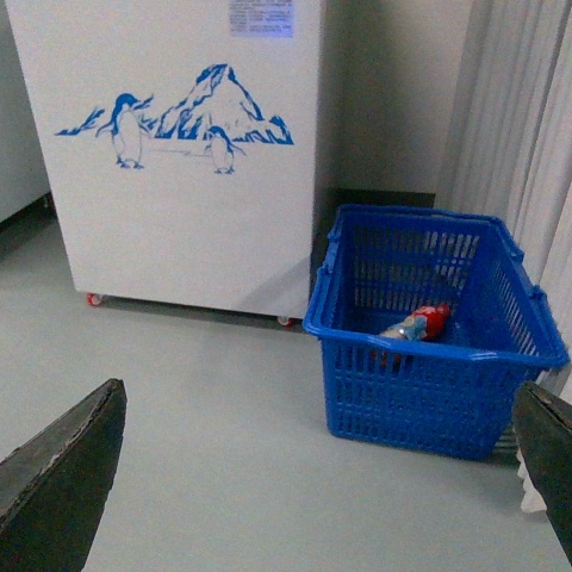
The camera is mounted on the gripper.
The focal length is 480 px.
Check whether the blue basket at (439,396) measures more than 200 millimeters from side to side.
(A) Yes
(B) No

A

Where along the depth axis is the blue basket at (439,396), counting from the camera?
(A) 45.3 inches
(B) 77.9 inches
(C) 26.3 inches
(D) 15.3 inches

C

